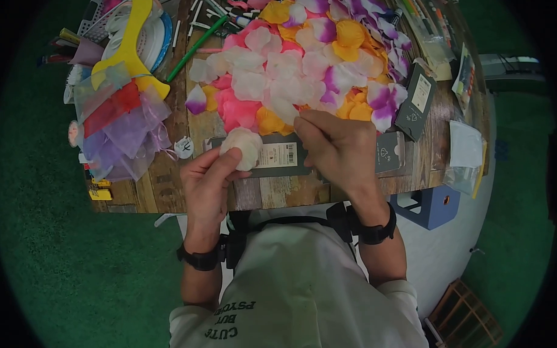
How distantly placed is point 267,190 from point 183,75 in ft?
0.821

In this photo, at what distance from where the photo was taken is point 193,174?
209 mm

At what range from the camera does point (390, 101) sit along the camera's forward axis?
24.9cm

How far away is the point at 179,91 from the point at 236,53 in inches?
4.86

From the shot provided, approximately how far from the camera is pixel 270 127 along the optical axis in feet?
0.862

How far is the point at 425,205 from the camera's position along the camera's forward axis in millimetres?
672

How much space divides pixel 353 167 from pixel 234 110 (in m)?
0.172

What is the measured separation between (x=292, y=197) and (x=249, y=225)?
0.152m

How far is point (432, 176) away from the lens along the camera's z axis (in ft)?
1.003

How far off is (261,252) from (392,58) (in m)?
0.381

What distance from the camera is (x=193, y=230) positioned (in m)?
0.216

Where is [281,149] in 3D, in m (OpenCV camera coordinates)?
(0.005, -0.035, 0.275)

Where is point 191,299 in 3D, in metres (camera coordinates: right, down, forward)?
(-0.150, 0.219, 0.245)

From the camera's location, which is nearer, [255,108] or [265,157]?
[255,108]

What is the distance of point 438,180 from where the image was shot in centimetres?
30.6

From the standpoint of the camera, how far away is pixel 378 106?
25.5 centimetres

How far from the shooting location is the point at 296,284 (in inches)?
8.10

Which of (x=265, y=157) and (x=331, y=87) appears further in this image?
(x=265, y=157)

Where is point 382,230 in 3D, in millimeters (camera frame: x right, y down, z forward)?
(134, 72, 207)

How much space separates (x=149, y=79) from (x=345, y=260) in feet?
1.497
